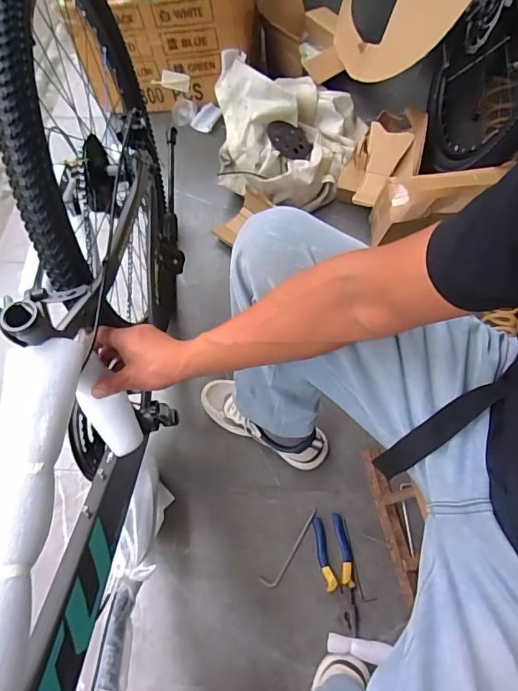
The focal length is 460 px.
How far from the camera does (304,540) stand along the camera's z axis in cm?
83.7

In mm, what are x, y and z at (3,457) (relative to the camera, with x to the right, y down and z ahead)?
(-238, 104, 438)

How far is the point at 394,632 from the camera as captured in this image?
766mm

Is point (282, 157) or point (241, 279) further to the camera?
point (282, 157)

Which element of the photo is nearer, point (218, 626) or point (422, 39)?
point (218, 626)

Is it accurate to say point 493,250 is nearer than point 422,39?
Yes

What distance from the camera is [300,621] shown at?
0.784 meters

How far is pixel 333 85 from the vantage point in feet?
4.117

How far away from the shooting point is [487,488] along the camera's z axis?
43.4 centimetres

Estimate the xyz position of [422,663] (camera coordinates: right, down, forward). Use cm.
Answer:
(14.8, 28.8, 40.9)

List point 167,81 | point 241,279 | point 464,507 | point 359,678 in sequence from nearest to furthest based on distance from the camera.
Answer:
1. point 464,507
2. point 241,279
3. point 359,678
4. point 167,81

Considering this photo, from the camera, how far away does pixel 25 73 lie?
1.668 ft

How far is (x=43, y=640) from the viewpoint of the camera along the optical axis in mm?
417

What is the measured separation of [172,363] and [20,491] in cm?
20.6

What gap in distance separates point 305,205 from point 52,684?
3.320 feet

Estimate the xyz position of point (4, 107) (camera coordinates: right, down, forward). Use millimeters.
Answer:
(-271, -252, 505)

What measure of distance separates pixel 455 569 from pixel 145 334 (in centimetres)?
43.7

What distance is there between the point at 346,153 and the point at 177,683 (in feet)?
3.864

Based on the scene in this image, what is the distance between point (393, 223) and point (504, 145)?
23.2 centimetres

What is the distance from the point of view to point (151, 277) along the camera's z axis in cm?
80.3

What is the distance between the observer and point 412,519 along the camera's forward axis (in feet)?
2.683

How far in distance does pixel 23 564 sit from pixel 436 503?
15.93 inches

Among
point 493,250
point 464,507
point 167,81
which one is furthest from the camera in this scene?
point 167,81
